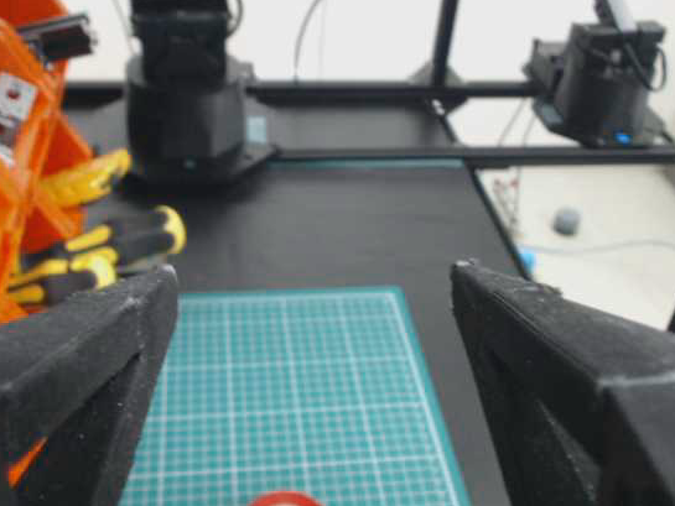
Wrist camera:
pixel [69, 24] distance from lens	0.44 metres
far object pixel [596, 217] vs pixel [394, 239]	pixel [596, 217]
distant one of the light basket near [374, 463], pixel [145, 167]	light basket not visible
